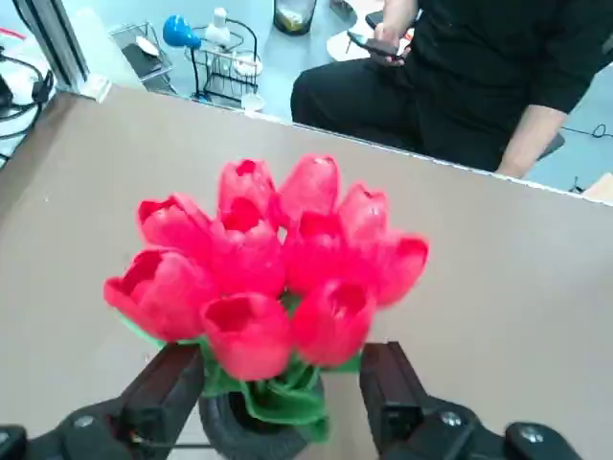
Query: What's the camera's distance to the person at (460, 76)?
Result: Somewhere near 0.958 m.
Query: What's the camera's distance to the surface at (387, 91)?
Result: Around 1.089 m.
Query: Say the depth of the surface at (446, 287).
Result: I'd say 0.562 m.
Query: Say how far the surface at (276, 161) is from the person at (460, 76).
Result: Around 0.635 m.
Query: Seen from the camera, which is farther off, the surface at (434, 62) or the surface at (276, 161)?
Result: The surface at (434, 62) is further.
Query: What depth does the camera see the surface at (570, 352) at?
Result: That's 0.547 m.
